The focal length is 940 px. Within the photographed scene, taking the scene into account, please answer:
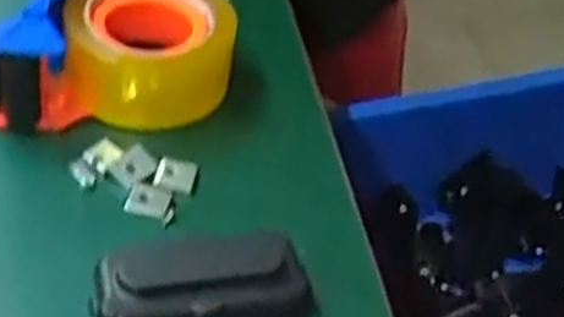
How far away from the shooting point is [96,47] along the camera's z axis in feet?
1.781

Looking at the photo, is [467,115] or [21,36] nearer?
[21,36]

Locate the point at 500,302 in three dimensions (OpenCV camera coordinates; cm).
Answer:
(18.5, 12.2, 82.2)

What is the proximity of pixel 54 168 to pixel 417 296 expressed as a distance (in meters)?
0.438

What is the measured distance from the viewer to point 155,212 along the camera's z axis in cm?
51.3

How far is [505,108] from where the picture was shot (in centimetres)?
92.9

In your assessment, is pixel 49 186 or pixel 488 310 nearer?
pixel 49 186

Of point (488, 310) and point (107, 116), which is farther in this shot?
point (488, 310)

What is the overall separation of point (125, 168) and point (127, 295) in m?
0.101

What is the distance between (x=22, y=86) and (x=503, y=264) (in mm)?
592

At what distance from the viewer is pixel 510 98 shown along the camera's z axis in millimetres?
922

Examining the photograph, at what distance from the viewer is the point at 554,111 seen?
3.145ft

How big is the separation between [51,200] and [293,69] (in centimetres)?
17.9

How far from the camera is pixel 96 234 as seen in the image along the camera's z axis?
1.666ft

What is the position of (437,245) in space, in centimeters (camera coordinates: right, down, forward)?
(15.5, 8.7, 96.4)

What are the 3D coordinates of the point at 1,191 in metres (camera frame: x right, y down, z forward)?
(-0.161, 0.019, 0.534)

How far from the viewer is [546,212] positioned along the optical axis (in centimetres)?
94.1

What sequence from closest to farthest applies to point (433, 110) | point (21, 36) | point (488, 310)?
1. point (21, 36)
2. point (488, 310)
3. point (433, 110)

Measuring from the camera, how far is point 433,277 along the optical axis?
0.932 m

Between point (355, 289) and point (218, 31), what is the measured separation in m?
0.181

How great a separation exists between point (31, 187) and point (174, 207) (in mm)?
84

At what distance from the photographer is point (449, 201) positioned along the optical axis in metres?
0.956

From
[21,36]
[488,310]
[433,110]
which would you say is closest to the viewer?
[21,36]
